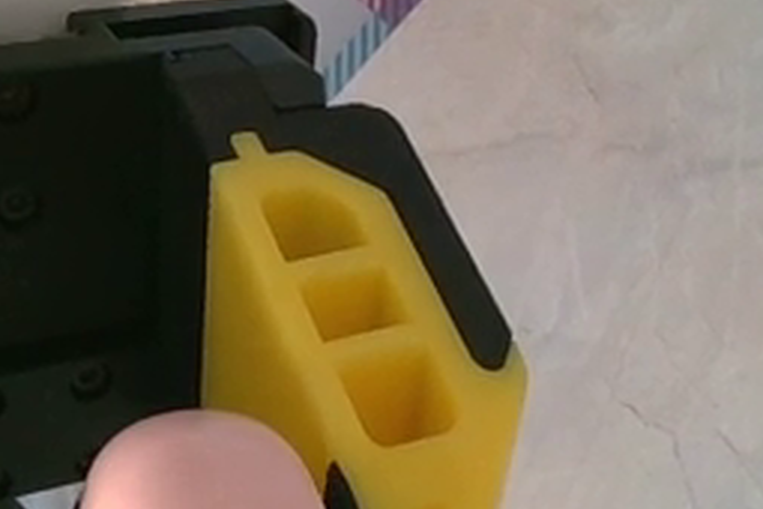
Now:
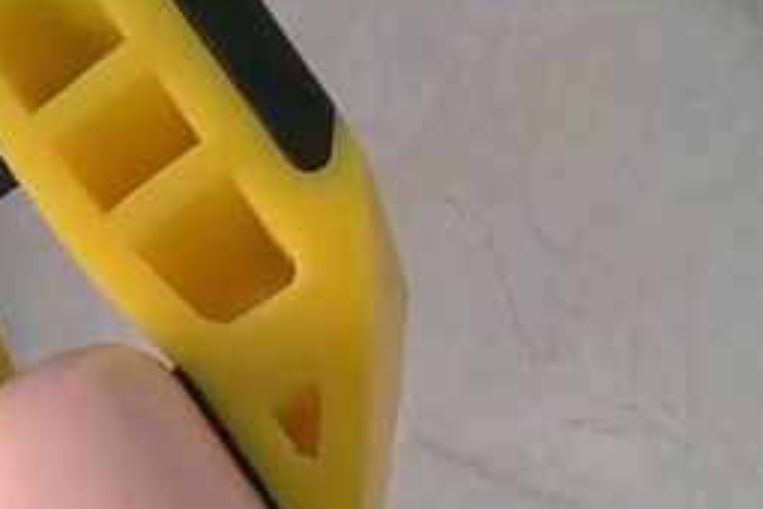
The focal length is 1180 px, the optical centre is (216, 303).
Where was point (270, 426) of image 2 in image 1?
moved
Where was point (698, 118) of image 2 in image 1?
out of view
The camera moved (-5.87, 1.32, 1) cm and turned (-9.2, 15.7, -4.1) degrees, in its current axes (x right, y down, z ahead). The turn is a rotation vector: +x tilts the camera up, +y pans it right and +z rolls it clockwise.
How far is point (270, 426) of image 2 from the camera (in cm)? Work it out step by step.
Same point in image 1: it moved, so can't triangulate
Depth by eye: about 10.1 cm
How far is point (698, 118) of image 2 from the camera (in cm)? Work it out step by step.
Same point in image 1: out of view, so can't triangulate
Depth by eye: about 40.5 cm
